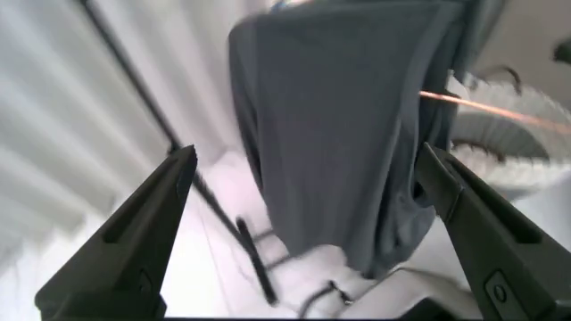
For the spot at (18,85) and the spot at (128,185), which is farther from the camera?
spot at (128,185)
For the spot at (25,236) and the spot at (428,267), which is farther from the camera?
spot at (25,236)
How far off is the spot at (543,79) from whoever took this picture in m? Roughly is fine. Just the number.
1.4
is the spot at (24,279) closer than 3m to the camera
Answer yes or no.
Yes
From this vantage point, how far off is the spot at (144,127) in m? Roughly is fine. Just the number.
1.3
